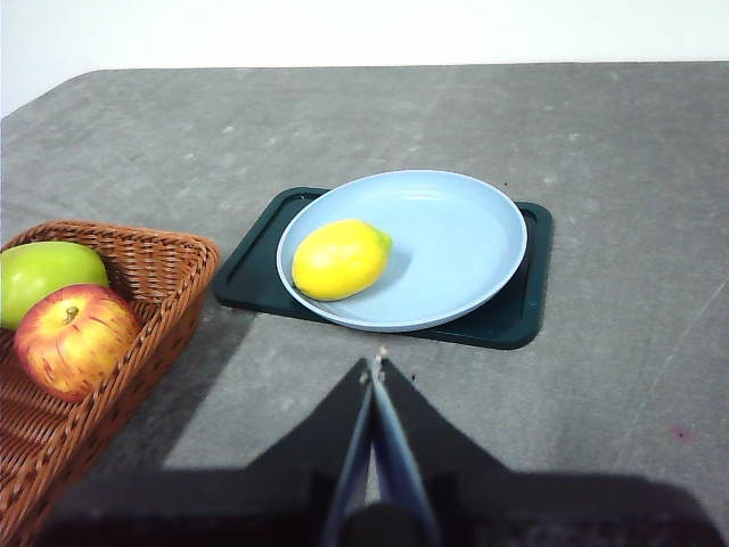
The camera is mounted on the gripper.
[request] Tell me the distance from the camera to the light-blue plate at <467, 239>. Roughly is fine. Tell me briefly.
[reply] Estimated at 43cm.
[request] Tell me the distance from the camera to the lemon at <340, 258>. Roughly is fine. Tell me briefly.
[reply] Estimated at 37cm.
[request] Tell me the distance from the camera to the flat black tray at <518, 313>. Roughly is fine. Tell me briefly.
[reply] Estimated at 37cm.
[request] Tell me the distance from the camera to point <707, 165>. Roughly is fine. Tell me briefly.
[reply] Estimated at 48cm.
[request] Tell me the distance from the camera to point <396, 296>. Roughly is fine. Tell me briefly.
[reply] Estimated at 40cm.
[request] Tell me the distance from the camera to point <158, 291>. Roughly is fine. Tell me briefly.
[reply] Estimated at 43cm.
